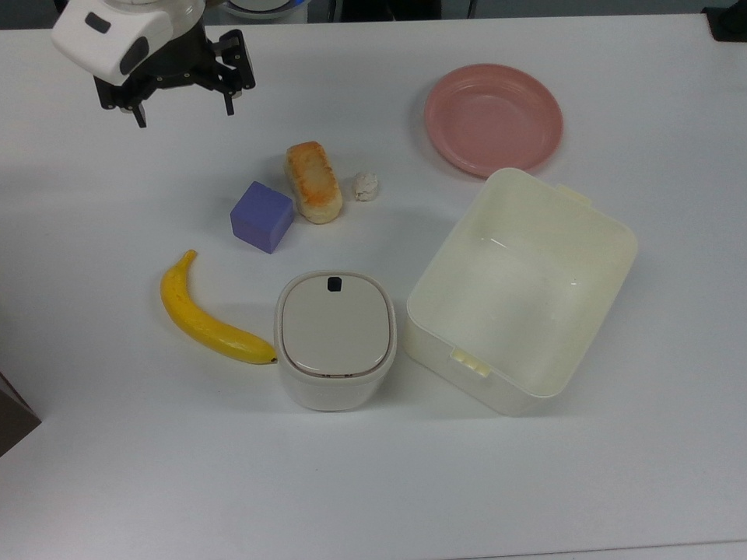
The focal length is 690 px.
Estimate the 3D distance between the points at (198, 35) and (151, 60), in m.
0.045
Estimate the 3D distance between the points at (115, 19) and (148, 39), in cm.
2.8
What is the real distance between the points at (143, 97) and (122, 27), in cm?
14.7
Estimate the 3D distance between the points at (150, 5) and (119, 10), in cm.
2.5
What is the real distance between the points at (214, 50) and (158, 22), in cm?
11.7
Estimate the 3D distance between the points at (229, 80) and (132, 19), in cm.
17.5
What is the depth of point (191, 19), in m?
0.560
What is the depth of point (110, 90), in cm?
65.9
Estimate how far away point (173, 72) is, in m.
0.612
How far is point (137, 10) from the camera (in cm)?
52.5
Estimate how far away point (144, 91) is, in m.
0.662
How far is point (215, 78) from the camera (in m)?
0.674
